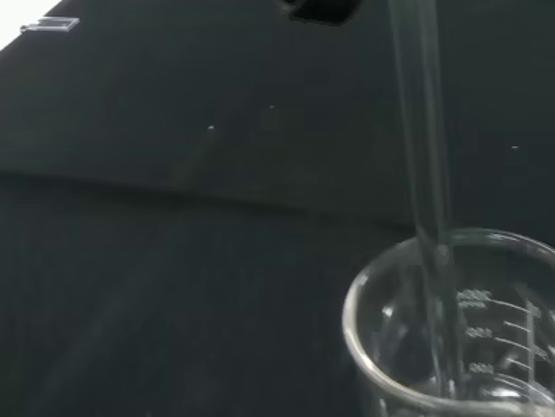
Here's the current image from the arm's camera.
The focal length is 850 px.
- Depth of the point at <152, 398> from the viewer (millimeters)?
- 355 millimeters
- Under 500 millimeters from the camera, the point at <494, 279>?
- Yes
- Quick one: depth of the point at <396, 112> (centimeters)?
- 49.2 centimeters
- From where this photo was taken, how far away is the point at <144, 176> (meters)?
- 0.486 meters
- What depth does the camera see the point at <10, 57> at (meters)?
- 0.643 meters
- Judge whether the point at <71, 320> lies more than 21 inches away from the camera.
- No
